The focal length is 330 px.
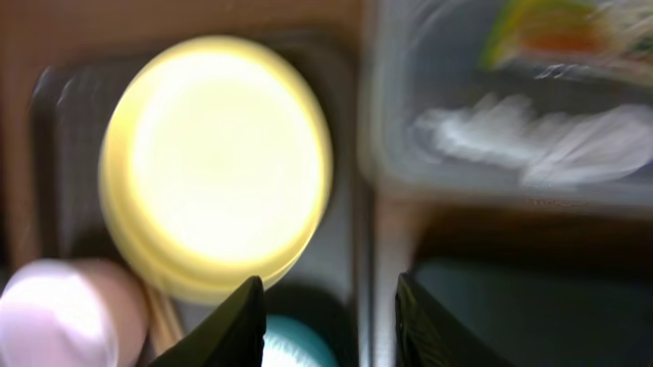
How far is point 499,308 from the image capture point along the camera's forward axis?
0.716ft

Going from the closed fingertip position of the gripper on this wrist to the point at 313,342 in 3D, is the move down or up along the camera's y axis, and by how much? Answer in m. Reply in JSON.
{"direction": "down", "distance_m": 0.079}

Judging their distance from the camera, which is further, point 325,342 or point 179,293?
point 179,293

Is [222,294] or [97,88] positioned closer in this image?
[222,294]

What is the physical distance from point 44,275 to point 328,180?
0.232 m

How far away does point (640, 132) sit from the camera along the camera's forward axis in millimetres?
169

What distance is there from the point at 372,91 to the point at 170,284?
229 mm

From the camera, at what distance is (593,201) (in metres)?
0.202

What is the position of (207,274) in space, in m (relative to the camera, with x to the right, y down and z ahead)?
(-0.092, 0.074, 0.264)

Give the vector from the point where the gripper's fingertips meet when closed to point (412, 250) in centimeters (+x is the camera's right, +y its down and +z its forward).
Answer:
(6.2, 1.3, 13.6)

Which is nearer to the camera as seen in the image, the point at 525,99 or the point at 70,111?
the point at 525,99

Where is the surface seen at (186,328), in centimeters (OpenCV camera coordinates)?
(-11.7, 12.5, 28.1)

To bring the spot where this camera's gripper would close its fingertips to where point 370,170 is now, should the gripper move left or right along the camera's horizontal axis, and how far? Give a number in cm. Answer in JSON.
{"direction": "right", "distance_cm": 3.3}

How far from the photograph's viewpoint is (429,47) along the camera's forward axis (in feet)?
0.701

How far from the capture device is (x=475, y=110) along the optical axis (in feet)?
0.657

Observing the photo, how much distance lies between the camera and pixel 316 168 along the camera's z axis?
232 millimetres

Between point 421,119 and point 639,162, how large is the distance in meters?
0.116

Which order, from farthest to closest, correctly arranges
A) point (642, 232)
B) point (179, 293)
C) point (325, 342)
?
point (179, 293), point (325, 342), point (642, 232)

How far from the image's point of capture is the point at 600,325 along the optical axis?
20.4cm

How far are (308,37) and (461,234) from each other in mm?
176

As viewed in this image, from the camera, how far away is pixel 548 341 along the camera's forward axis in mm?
212

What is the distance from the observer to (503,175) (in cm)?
20.9

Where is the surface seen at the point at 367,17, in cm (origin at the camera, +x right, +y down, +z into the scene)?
(3.1, -11.4, 22.9)

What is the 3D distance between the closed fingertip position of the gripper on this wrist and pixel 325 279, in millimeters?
157

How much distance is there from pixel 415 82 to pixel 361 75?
0.122 ft

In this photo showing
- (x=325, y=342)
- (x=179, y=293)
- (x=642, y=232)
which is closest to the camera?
(x=642, y=232)

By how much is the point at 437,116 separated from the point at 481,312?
13.4cm
